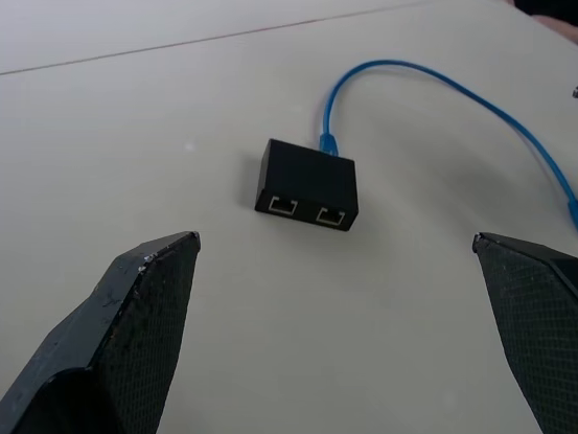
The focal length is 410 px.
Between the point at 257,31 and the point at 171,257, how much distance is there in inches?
11.84

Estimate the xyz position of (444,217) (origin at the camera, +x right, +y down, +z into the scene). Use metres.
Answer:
(0.096, 0.000, 0.253)

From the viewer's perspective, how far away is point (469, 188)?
0.925 ft

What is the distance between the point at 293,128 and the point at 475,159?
5.74 inches

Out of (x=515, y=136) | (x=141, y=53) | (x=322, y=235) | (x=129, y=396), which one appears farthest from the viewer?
(x=515, y=136)

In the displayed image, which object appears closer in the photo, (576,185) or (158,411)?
(158,411)

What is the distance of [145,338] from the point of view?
0.227 feet

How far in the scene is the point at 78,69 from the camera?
253mm

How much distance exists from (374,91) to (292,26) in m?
0.098

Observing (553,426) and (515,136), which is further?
(515,136)

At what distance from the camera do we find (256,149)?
247mm

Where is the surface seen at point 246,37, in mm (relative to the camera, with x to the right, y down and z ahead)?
(-34, -143, 327)

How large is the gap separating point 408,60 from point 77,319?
0.391m

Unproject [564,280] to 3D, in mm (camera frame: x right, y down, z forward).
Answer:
(47, 11, 68)

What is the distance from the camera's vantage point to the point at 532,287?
0.250 ft

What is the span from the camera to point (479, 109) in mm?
366

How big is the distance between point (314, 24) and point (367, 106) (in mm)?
118

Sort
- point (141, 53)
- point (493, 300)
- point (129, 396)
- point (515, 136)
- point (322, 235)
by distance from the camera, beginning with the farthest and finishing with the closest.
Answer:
point (515, 136) > point (141, 53) > point (322, 235) > point (493, 300) > point (129, 396)

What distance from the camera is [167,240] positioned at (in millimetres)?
92

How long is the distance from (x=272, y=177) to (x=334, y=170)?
39 mm

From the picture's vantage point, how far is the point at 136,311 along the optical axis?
6.6cm

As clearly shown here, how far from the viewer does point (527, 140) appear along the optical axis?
1.163ft
